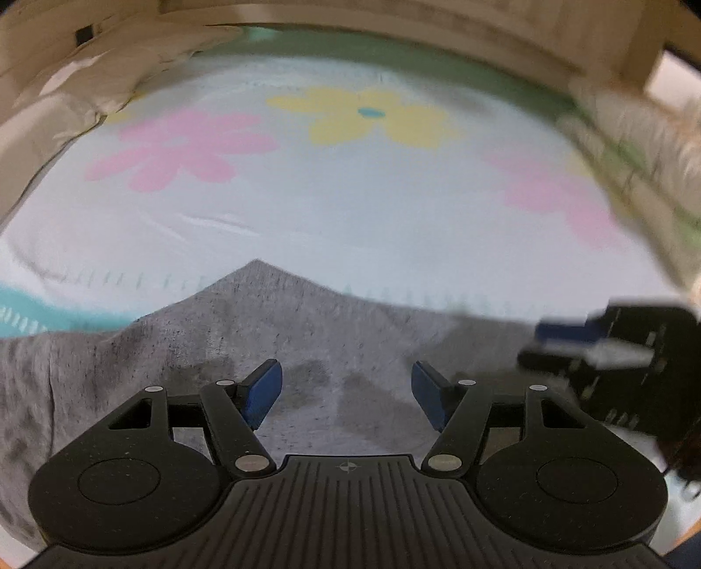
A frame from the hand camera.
Prompt: How far does the camera sit from the spot at pixel (x=221, y=168)?
Response: Approx. 374 mm

Prompt: Calculate the distance from the spot at pixel (x=221, y=168) to the spot at pixel (x=493, y=196).
Response: Approx. 371 mm

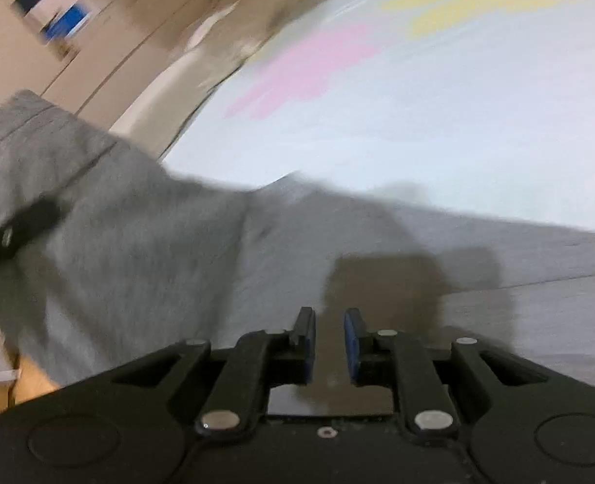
Prompt: How far does the camera sit from the spot at pixel (x=222, y=390)?
Response: Approx. 67 mm

Prompt: Calculate the distance from the spot at pixel (x=222, y=390) to the spot at pixel (x=202, y=18).
Response: Approx. 1208 mm

